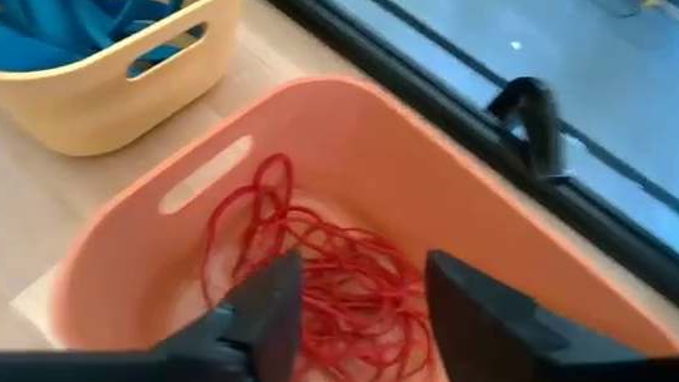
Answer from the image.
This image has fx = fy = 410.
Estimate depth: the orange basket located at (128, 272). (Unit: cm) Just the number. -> 14.7
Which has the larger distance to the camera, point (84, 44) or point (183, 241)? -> point (84, 44)
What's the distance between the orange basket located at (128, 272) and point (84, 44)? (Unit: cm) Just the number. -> 14.1
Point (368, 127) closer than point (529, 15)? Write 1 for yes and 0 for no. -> 1
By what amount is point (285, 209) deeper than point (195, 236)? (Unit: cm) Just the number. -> 3.5
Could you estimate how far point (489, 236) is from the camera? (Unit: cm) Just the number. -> 18.3
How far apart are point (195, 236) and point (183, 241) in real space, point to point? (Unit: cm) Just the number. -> 0.8
